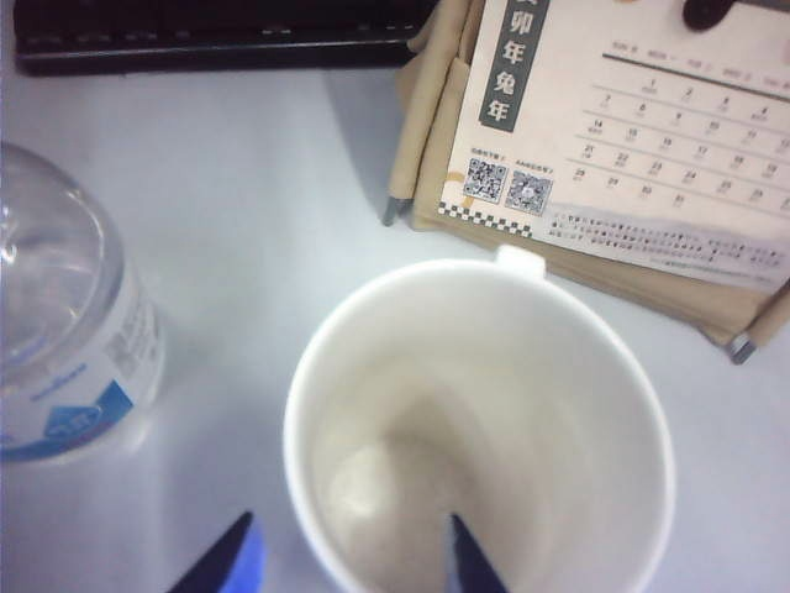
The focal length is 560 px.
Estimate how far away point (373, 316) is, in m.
0.14
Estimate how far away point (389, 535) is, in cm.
21.6
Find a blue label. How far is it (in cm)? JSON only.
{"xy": [74, 421], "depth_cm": 19.2}
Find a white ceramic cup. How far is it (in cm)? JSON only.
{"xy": [495, 408], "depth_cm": 18.3}
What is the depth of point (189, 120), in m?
0.31
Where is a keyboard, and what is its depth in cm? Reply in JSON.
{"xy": [210, 37], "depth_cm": 31.5}
